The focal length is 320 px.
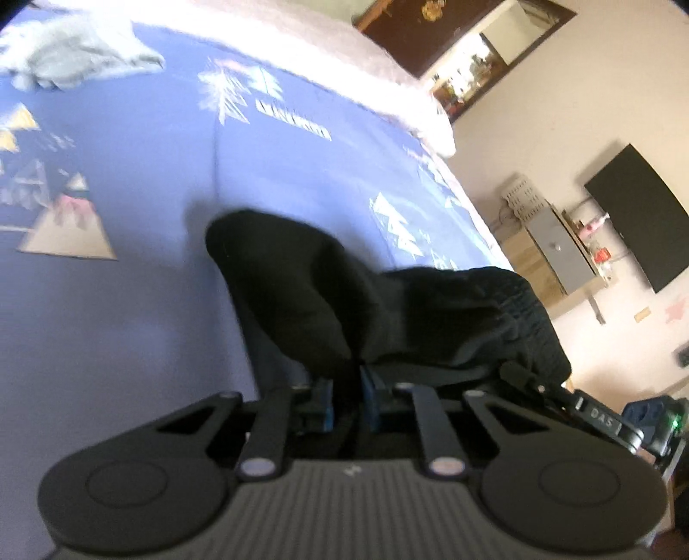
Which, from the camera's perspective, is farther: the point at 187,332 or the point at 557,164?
the point at 557,164

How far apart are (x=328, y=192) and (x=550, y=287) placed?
1.164 m

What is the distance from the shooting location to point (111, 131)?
243 millimetres

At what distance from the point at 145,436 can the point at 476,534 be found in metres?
0.074

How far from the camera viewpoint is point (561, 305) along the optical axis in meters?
1.231

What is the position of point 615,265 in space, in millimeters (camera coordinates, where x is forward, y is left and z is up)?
(1226, -1352, 155)

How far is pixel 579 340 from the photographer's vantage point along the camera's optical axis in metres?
1.380

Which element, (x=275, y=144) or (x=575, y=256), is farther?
(x=575, y=256)

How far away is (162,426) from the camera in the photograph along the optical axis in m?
0.070

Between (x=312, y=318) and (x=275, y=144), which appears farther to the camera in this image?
(x=275, y=144)

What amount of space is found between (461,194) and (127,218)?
3.117 ft

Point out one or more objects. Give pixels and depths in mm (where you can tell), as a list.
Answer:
- wall screen [637, 216]
- pale quilt [345, 86]: 746 mm
- blue patterned bedsheet [129, 323]: 180 mm
- shelf [556, 254]: 1169 mm
- grey-blue garment [86, 65]

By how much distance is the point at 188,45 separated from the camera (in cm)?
45.0

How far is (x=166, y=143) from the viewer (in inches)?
11.45

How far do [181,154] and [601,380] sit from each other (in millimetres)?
1865

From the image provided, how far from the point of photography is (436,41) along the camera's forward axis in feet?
6.748

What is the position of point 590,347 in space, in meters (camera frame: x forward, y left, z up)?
(1.330, -1.256, -0.275)

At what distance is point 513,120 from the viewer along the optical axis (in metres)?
1.692
